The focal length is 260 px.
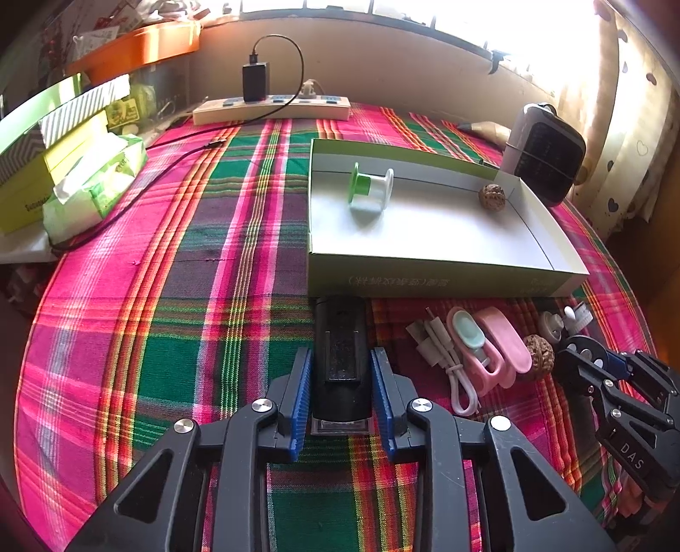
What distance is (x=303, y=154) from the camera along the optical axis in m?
0.253

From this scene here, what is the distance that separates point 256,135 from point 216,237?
0.200 meters

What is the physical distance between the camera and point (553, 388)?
12.7 cm

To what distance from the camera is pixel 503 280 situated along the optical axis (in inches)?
5.82

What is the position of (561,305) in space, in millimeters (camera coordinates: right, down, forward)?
(200, 15, 173)

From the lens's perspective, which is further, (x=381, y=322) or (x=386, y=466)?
(x=381, y=322)

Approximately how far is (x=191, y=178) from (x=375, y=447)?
266 millimetres

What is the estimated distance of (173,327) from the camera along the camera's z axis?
0.417 feet

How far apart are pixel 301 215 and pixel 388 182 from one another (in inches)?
2.77

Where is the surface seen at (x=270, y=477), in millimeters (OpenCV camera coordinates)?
(-31, 84, 91)

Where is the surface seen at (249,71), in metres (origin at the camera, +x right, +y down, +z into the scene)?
(-0.136, -0.329, 0.277)

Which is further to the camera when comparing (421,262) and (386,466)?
(421,262)

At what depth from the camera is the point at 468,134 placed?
1.394 feet

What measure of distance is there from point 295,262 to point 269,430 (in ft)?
0.364

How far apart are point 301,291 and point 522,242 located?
0.220 meters

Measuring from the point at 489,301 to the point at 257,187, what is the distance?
0.208 metres

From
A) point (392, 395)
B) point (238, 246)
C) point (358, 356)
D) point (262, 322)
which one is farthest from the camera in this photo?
point (238, 246)

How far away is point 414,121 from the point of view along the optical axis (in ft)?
1.330

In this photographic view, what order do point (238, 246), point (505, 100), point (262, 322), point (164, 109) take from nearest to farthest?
point (262, 322)
point (238, 246)
point (164, 109)
point (505, 100)

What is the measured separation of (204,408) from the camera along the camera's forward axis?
0.106 metres

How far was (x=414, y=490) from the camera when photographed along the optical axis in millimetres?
92

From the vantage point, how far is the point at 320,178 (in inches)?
8.76

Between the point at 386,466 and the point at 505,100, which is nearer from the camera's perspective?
the point at 386,466
